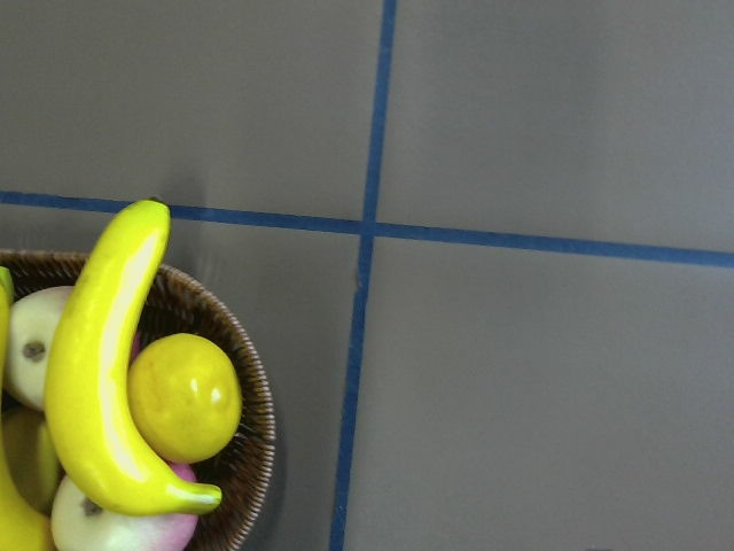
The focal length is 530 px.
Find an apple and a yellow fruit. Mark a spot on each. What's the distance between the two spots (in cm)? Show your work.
Apple: at (37, 312), depth ≈ 32.3 cm
Yellow fruit: at (185, 395), depth ≈ 30.8 cm
Gap in the image plane ≈ 10.6 cm
Depth gap = 32.3 − 30.8 = 1.5 cm
Total distance = √(gap in the image plane² + depth gap²) = √(10.6² + 1.5²) = 10.7 cm
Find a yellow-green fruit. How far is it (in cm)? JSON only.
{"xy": [34, 464], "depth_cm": 33.1}
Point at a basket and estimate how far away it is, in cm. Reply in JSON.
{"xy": [179, 307], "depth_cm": 37.1}
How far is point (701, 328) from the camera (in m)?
0.355
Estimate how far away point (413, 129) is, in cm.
38.3
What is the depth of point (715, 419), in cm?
35.1
